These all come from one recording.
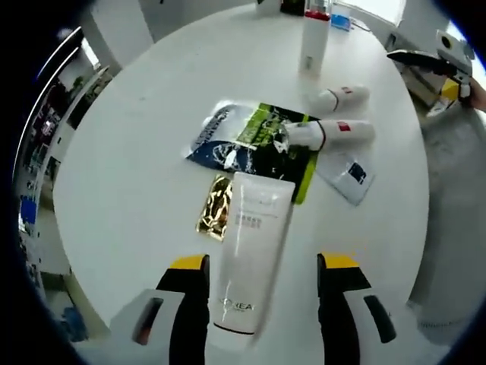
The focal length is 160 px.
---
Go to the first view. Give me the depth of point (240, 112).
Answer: 20.2 cm.
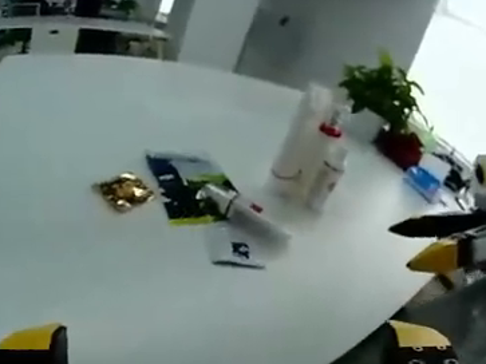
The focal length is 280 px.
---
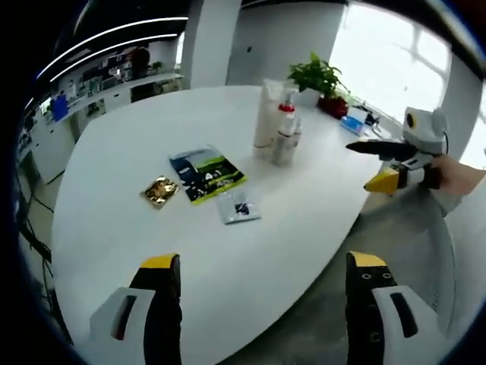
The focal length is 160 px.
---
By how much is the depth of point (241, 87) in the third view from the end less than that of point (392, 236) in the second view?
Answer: 26.9 cm.
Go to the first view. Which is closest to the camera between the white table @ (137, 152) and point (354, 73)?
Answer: The white table @ (137, 152).
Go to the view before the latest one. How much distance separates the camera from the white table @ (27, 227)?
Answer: 22.8 cm.
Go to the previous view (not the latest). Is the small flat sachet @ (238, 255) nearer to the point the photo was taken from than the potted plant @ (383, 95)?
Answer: Yes.
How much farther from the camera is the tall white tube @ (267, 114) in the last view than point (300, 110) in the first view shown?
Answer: 10.1 cm.
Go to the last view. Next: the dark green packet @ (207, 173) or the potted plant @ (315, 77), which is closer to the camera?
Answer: The dark green packet.
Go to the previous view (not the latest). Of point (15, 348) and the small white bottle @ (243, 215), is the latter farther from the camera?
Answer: Yes.
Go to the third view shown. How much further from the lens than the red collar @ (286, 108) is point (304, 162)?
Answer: 8.6 cm.
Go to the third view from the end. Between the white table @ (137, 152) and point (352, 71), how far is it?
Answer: 45.2 cm.
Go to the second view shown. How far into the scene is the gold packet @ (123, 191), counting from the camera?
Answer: 33.2 cm.
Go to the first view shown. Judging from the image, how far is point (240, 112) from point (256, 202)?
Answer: 13.0 cm.
